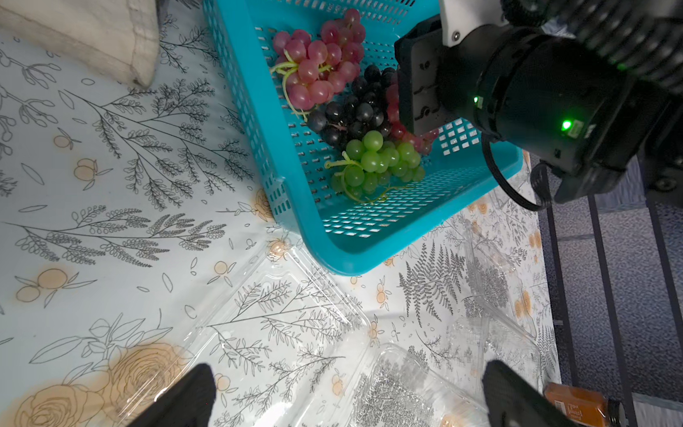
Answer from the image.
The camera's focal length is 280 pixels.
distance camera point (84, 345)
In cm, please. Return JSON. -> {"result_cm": 16.2}
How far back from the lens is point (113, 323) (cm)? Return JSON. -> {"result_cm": 17.1}
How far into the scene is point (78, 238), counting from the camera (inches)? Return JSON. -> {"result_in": 6.6}
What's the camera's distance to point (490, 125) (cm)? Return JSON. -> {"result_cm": 15.9}
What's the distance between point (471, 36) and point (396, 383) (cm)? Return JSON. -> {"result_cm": 30.7}
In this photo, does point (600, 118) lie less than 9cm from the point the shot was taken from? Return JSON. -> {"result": false}
